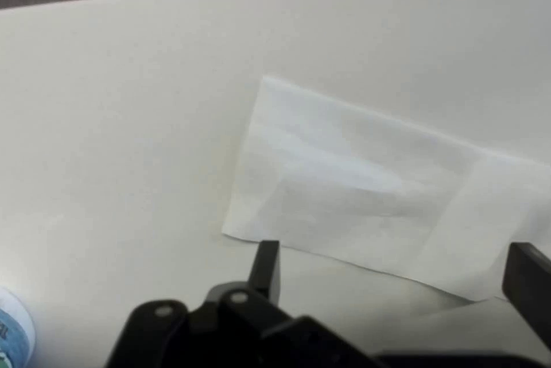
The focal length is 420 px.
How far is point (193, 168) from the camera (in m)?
0.211
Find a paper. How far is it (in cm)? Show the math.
Location: (373, 193)
Endpoints: (405, 276), (447, 137)
Span in the image = √((447 - 405)² + (276 - 137)²) = 145 px
Physical span ≈ 8.1 cm
Distance = focal length · physical span / span in the image = 420 · 8.1 / 145 = 23.5 cm
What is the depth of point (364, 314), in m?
0.240
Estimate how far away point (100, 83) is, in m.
0.197
